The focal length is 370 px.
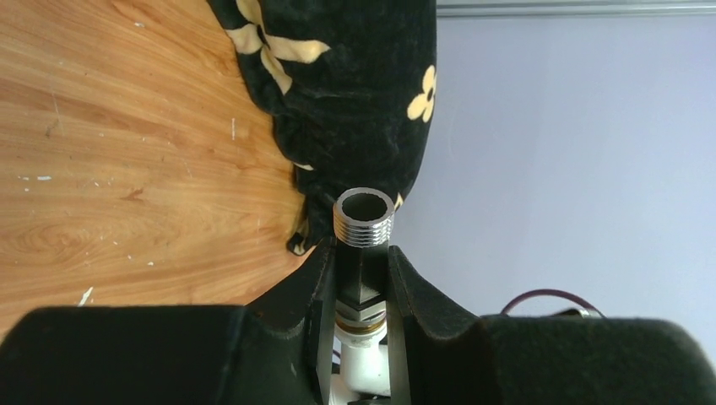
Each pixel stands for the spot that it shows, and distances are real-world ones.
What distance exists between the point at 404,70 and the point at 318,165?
19.3 cm

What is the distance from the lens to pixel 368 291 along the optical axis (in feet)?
0.441

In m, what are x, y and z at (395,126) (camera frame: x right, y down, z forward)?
(0.046, -0.117, 0.534)

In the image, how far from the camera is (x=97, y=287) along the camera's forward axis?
0.303 meters

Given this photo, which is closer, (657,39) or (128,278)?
(128,278)

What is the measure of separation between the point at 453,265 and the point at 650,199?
0.413 m

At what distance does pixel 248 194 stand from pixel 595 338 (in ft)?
1.640

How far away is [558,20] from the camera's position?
78.2 centimetres

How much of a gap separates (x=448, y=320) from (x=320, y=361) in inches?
1.52

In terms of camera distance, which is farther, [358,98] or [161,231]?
[358,98]

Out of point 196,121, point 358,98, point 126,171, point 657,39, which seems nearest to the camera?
point 126,171

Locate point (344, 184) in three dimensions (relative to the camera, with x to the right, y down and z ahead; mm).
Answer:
(-33, -35, 593)

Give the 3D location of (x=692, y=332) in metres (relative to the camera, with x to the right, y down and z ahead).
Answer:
(0.635, 0.245, 0.697)

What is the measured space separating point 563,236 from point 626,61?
0.387m

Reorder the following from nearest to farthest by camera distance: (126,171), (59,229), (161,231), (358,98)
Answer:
(59,229) < (126,171) < (161,231) < (358,98)

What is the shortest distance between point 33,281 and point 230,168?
23.2 centimetres

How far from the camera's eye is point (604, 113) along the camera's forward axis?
75.2 centimetres

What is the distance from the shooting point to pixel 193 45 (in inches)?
14.66

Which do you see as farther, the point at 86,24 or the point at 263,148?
the point at 263,148

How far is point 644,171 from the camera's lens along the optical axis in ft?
2.394

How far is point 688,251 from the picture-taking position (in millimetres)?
706

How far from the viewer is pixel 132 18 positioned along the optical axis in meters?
0.305

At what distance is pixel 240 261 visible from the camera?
0.499m

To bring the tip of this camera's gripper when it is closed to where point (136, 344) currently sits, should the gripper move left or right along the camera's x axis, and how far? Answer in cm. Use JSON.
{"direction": "left", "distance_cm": 2.0}

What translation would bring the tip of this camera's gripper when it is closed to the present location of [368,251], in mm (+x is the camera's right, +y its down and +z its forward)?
(2, -3, -26)

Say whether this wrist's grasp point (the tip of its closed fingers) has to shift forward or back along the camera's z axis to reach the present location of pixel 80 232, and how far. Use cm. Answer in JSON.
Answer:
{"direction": "forward", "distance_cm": 13.5}

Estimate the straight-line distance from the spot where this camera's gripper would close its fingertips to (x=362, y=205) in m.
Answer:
0.031
